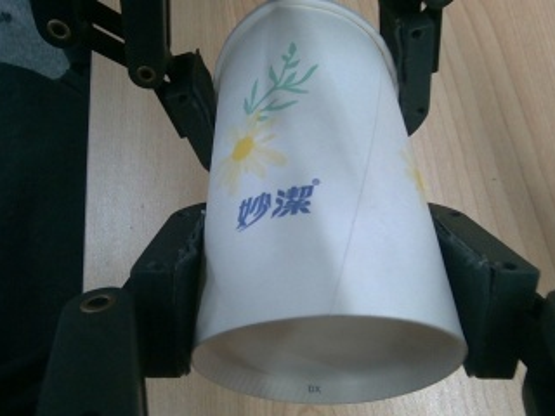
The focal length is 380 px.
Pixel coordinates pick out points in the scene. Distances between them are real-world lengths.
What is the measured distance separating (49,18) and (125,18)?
19 mm

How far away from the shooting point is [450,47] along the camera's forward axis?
0.685ft

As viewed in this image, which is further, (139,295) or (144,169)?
(144,169)

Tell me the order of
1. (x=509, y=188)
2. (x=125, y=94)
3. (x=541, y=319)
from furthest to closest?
(x=125, y=94)
(x=509, y=188)
(x=541, y=319)

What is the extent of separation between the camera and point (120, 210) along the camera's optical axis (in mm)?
189

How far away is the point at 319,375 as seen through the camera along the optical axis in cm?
8.9

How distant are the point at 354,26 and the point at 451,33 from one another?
15.2 centimetres

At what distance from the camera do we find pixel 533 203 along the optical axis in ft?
0.600

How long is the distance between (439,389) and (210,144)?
0.140 m

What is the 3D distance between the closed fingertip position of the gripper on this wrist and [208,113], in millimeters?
49

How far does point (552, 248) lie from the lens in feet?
0.579

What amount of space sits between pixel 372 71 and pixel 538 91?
16.8 cm

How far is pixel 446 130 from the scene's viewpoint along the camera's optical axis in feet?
0.640

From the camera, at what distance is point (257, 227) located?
0.070 m

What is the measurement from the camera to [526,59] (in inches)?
8.09

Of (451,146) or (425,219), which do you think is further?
(451,146)

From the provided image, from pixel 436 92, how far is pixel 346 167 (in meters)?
0.159

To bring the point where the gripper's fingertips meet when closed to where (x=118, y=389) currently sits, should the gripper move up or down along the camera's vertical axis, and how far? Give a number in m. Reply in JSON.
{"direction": "down", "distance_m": 0.017}

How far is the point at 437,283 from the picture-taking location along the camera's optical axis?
0.070 metres

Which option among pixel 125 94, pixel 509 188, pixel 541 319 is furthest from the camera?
pixel 125 94

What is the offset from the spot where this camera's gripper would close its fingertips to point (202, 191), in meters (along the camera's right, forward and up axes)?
(-0.048, 0.078, 0.015)

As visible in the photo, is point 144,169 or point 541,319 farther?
point 144,169

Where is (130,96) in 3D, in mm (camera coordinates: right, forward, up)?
(-81, 208, 62)

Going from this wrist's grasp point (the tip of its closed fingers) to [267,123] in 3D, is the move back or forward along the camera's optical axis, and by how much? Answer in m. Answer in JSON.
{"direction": "back", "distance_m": 0.035}

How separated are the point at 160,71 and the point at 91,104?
127mm

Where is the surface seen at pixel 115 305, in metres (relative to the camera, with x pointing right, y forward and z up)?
(-0.027, 0.063, -0.016)

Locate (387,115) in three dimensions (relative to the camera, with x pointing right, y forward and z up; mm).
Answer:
(24, 82, 20)
